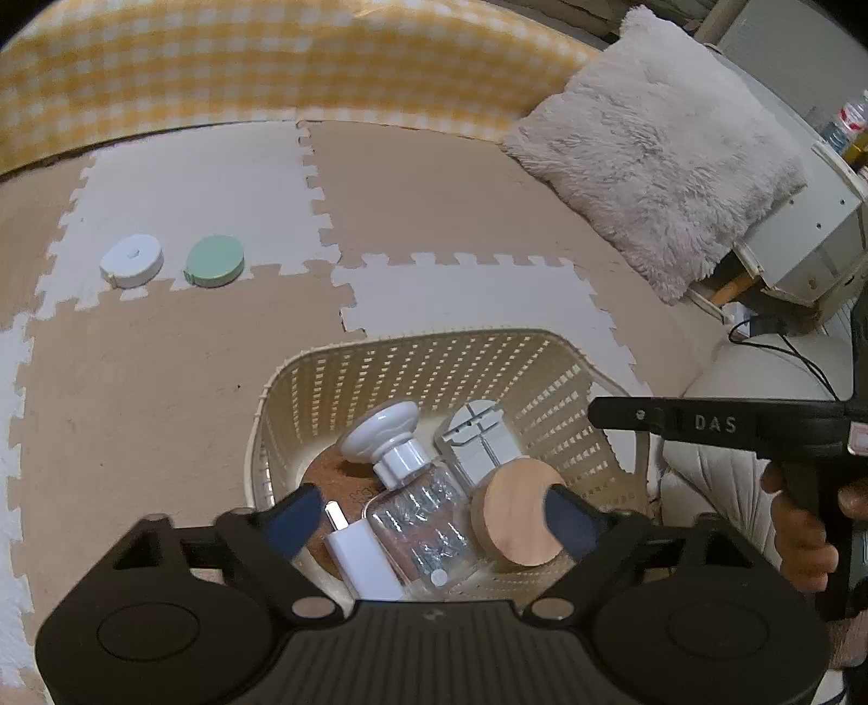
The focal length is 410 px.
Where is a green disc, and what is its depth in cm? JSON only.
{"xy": [215, 260], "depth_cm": 28.1}
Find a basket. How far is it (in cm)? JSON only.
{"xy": [541, 380], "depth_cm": 26.3}
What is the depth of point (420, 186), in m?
0.431
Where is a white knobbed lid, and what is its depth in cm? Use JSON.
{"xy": [381, 439], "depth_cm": 21.1}
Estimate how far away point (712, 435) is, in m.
0.139
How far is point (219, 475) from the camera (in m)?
0.227
